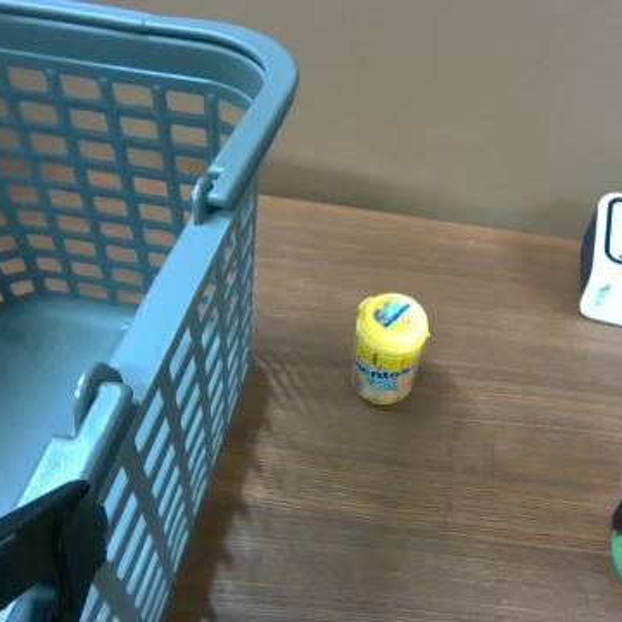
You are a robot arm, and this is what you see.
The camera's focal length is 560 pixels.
Along the line the hand is pointing, how far ahead of the fingertips does the can located at (393, 322) lie?
Options: 13 centimeters | 21 centimeters | 32 centimeters
32 centimeters
